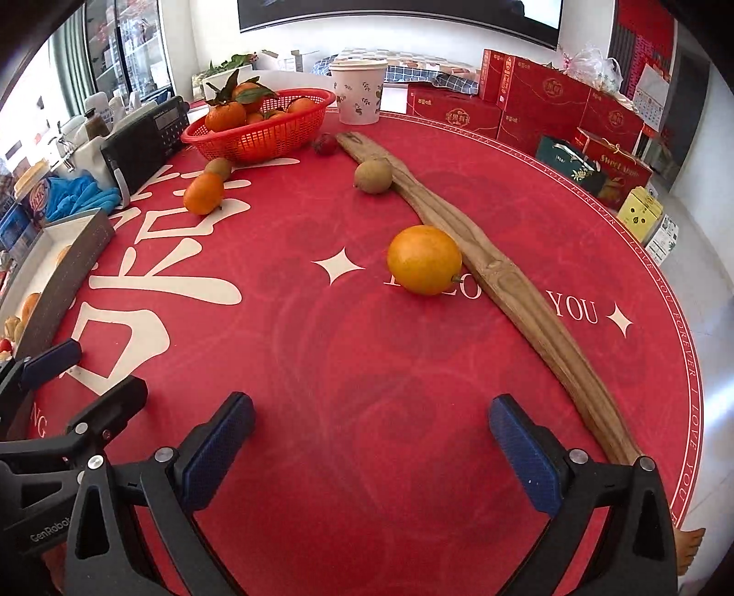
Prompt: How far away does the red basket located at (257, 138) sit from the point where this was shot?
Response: Approx. 200 mm.

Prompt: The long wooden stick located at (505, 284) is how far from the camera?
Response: Approx. 141 mm.

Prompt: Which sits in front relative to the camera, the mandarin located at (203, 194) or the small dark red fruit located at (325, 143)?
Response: The mandarin.

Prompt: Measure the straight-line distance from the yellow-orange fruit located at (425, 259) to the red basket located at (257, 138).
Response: Approx. 195 mm.

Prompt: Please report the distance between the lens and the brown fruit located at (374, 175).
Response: Approx. 183 mm.

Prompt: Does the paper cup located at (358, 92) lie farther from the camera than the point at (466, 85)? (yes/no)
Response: No.

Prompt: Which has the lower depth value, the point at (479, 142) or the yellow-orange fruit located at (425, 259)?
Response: The yellow-orange fruit located at (425, 259).

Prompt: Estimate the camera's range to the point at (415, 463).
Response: Approx. 101 mm.

